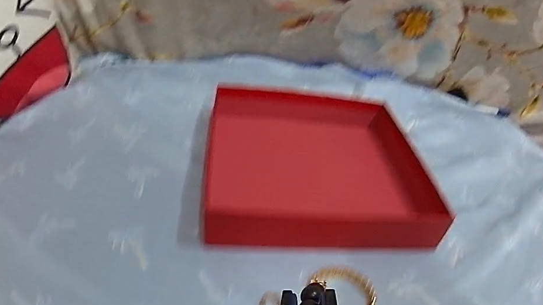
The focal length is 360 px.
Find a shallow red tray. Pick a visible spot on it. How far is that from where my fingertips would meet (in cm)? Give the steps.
Where the fingertips would meet: pixel (307, 300), depth ≈ 13.1 cm
Shallow red tray: pixel (296, 168), depth ≈ 42.9 cm
Ahead = object depth - fingertip depth = 42.9 - 13.1 = 29.8 cm
Right of the fingertips ≈ -1.4 cm
Down from the fingertips ≈ -8.0 cm
Total distance = sqrt(ahead^2 + right^2 + down^2) = sqrt(29.8^2 + (-1.4)^2 + (-8.0)^2) = 30.9 cm
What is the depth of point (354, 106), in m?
0.505
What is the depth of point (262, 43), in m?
0.576
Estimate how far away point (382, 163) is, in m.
0.475
